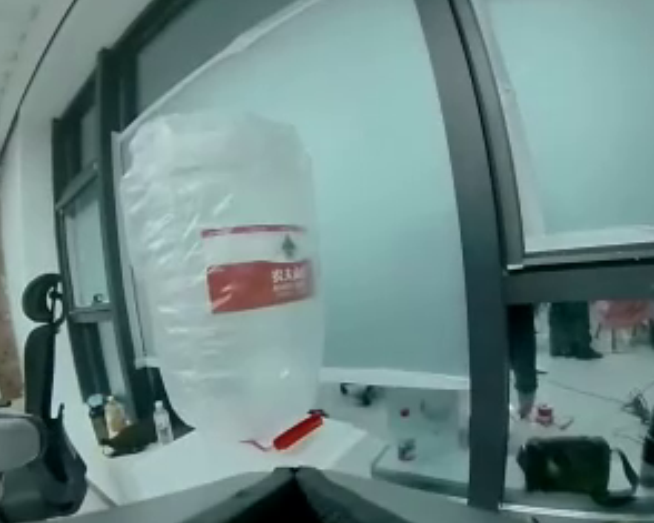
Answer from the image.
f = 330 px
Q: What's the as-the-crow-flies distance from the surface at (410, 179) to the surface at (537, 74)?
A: Looks like 39.4 cm.
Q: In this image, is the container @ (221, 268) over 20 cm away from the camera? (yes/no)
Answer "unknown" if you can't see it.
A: Yes
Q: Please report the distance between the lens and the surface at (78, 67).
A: 171.9 cm, roughly.
